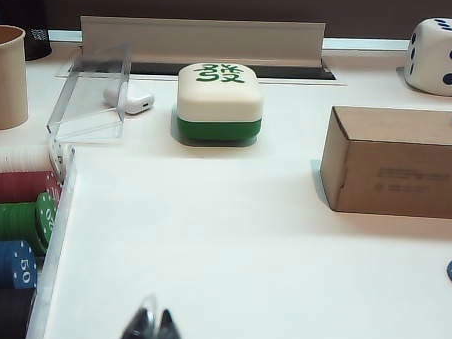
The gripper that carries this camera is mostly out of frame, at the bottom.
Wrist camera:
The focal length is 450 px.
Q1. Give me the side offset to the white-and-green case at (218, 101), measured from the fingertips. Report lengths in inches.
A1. right 1.1 in

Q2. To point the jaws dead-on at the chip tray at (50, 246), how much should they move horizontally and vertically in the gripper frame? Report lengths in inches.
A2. left 3.5 in / down 5.0 in

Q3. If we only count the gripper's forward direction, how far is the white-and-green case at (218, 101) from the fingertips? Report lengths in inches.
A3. 13.3 in

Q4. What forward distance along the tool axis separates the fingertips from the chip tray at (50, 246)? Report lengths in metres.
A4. 0.169 m

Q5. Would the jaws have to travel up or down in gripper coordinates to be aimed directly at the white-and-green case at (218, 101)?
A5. down

